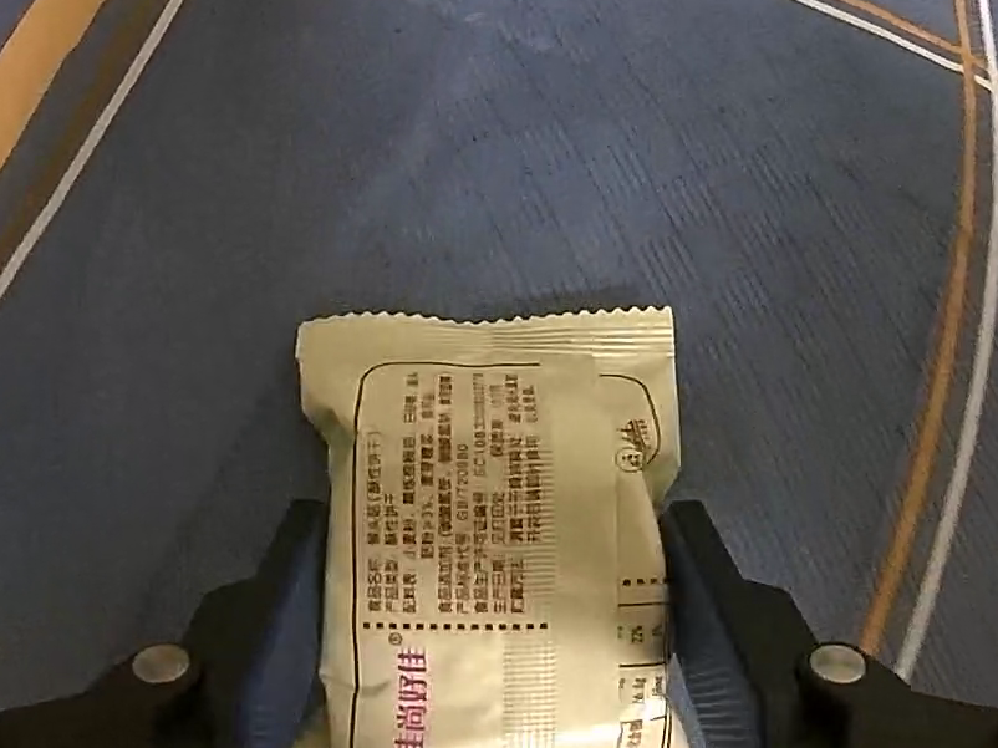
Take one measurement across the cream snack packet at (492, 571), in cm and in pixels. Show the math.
Real span ~ 5.0 cm
Edges: (324, 574), (664, 569)
Span in the image = sqrt((664 - 324)**2 + (574 - 569)**2) = 340 px
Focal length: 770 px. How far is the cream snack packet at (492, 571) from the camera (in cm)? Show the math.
Depth = focal length * real span / span in the image = 770 * 5.0 / 340 = 11.3 cm
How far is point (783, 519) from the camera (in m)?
0.131
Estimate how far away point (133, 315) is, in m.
0.139
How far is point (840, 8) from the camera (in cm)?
17.3
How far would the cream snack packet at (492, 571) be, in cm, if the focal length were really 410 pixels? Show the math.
Depth = focal length * real span / span in the image = 410 * 5.0 / 340 = 6.0 cm
